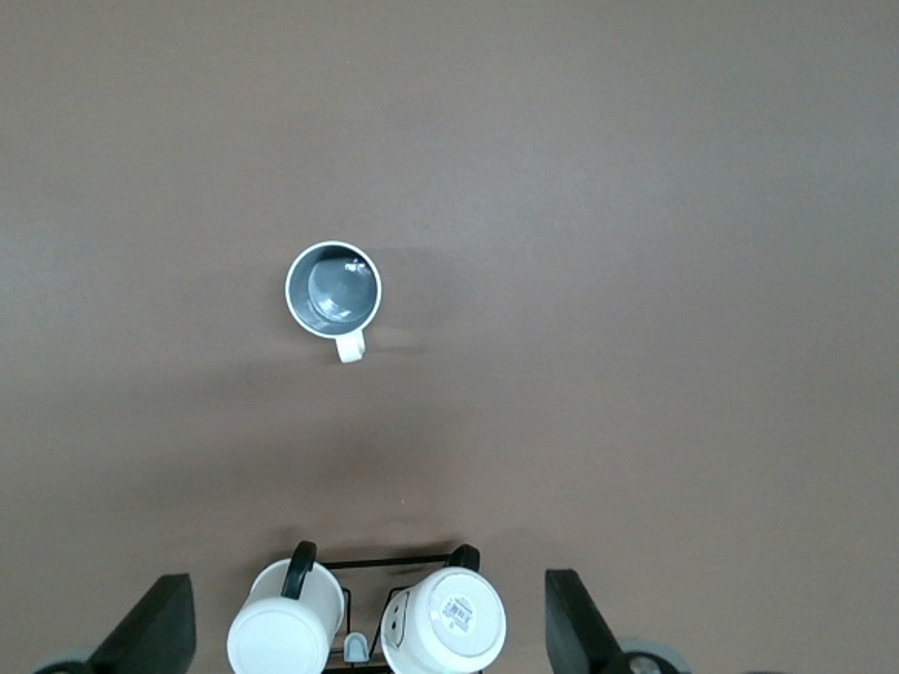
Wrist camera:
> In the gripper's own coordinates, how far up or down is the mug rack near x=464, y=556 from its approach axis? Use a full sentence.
The TCP, moving up or down in the gripper frame to center on the mug rack near x=464, y=556, needs to go 17.0cm down.
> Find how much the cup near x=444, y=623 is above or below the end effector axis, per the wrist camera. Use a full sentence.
The gripper's vertical error to the cup near x=444, y=623, expressed in its own frame, is 19.7cm down.
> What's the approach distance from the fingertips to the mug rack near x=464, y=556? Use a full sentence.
Depth-wise, along the approach, the mug rack lies in front of the fingers by 39.0cm.
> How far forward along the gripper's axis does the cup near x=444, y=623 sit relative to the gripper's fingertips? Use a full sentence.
Ignoring sideways offset, the cup near x=444, y=623 is ahead of the fingertips along the gripper's pointing direction by 31.7cm.
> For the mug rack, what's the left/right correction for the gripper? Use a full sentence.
The off-center distance of the mug rack from the gripper centerline is 6.8cm right.
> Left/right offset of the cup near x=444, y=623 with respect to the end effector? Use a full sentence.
Compared with the fingertips, the cup near x=444, y=623 sits off to the side by 4.4cm right.
